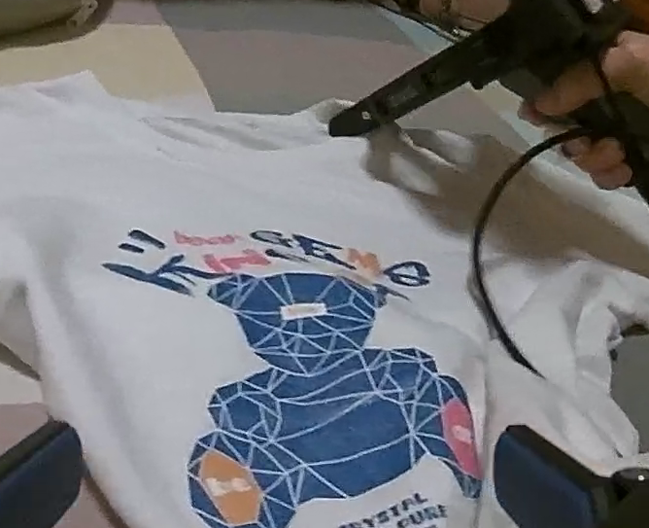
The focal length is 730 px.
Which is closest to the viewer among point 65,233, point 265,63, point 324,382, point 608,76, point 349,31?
point 324,382

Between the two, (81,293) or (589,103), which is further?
(589,103)

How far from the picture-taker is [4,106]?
0.37m

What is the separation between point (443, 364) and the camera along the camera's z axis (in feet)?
0.82

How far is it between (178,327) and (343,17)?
0.48m

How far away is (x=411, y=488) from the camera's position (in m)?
0.21

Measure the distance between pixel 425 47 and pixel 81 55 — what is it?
0.33 m

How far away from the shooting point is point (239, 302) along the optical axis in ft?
0.92

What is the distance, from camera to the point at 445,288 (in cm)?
33.5

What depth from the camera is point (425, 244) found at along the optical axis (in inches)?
14.25

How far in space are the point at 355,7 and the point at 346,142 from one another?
1.101 ft

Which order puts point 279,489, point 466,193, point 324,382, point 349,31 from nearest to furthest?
point 279,489 < point 324,382 < point 466,193 < point 349,31

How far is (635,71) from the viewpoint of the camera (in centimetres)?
33.4

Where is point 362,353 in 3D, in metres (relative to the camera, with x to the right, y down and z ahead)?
(0.014, 0.032, 0.258)

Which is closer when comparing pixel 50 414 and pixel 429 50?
pixel 50 414

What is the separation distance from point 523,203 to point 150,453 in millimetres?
288

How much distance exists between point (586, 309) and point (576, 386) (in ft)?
0.20

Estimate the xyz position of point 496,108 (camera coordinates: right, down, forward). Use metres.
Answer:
(0.143, -0.128, 0.578)

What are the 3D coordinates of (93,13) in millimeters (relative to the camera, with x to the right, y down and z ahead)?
(-181, -199, 528)

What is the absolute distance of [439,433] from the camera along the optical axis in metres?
0.22

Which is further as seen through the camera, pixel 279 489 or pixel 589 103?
pixel 589 103

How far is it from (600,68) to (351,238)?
152mm

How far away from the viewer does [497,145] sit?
48.1 cm
